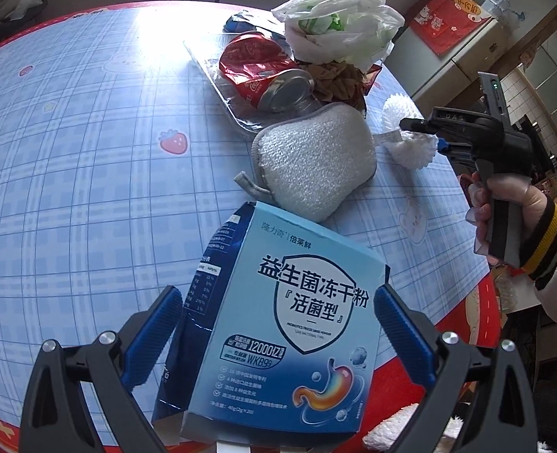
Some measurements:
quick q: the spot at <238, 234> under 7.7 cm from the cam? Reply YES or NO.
NO
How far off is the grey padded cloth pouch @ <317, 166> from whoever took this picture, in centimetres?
19.0 cm
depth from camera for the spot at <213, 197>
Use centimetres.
18.0 cm
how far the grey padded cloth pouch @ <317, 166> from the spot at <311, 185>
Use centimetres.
1.9 cm
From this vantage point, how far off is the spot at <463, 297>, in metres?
0.266 m
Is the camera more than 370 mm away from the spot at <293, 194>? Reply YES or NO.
NO
